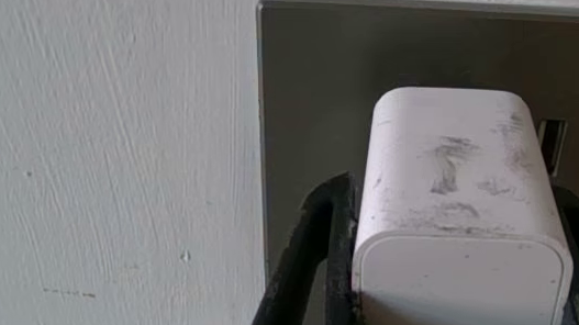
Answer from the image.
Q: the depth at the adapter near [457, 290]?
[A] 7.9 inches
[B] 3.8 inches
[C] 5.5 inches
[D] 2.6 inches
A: B
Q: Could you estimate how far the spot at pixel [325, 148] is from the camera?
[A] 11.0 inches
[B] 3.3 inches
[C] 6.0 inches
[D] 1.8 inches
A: C
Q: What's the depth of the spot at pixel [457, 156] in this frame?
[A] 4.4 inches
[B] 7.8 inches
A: A
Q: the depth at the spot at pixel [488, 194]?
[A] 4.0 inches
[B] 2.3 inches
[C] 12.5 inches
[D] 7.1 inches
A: A
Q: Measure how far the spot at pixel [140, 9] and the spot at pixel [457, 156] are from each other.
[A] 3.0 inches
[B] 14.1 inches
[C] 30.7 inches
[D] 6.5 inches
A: A
